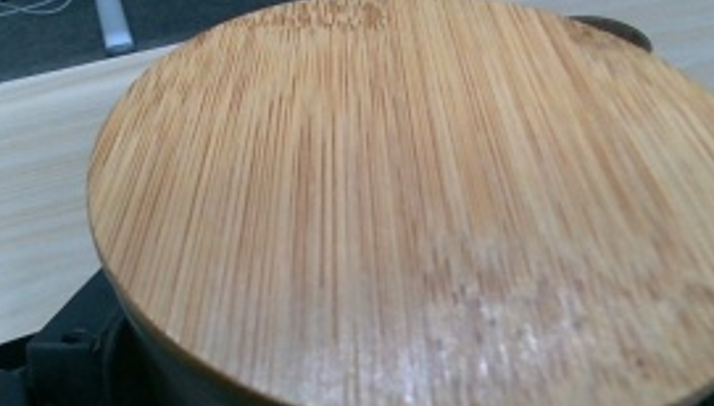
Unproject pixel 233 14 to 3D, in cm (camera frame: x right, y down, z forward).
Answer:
(-34.9, -52.5, 162.4)

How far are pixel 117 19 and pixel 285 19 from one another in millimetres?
1626

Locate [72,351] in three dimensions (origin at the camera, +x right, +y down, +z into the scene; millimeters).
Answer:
(-33, 17, 62)

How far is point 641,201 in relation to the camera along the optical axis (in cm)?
4.7

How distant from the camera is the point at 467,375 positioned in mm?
36

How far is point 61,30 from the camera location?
1.532 meters

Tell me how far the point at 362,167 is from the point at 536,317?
0.062 feet

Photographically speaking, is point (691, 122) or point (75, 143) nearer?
point (691, 122)

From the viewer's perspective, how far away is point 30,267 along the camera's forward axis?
179mm

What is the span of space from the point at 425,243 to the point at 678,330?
1.8 cm

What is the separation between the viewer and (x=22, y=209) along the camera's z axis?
0.651ft

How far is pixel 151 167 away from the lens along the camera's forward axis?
4.9 centimetres

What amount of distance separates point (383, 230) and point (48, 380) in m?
0.046

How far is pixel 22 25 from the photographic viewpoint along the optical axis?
1.548 meters

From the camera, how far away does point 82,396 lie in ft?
0.207

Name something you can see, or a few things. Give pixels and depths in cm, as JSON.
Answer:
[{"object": "bamboo lid", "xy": [441, 214], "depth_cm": 4.6}]

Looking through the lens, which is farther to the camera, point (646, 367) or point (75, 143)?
point (75, 143)

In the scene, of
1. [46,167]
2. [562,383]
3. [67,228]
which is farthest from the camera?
[46,167]
